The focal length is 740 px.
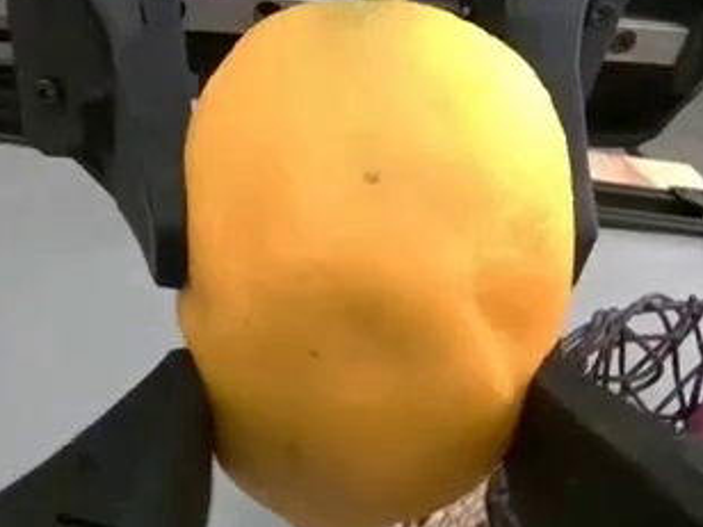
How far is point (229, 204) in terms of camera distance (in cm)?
8.7

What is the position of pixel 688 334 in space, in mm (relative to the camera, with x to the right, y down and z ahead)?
(163, 34, 372)

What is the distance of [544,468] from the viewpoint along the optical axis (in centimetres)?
9.1

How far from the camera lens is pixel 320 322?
85 mm

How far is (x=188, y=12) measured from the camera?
15.0 centimetres

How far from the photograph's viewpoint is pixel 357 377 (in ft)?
0.288

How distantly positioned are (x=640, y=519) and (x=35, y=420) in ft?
1.177

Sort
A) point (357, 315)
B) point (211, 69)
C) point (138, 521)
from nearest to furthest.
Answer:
point (138, 521) → point (357, 315) → point (211, 69)

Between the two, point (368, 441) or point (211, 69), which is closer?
point (368, 441)

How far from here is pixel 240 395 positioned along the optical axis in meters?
0.092

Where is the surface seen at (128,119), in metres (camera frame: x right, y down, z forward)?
(-0.031, -0.020, 0.103)

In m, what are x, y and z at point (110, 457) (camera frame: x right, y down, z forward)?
(-0.023, 0.019, 0.070)

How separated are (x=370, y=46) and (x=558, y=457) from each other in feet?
0.172

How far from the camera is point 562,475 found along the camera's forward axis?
8.6cm

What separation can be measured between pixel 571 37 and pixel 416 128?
0.192ft

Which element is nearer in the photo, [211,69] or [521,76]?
[521,76]

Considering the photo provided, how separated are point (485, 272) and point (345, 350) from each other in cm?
1.8

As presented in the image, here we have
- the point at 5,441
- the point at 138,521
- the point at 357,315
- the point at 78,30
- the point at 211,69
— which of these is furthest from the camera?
the point at 5,441

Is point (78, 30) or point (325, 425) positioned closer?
point (325, 425)

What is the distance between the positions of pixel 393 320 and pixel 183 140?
0.040 m

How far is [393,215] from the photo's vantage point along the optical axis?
0.084m

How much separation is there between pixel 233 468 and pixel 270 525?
267 millimetres

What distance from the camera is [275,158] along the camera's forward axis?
8.5cm
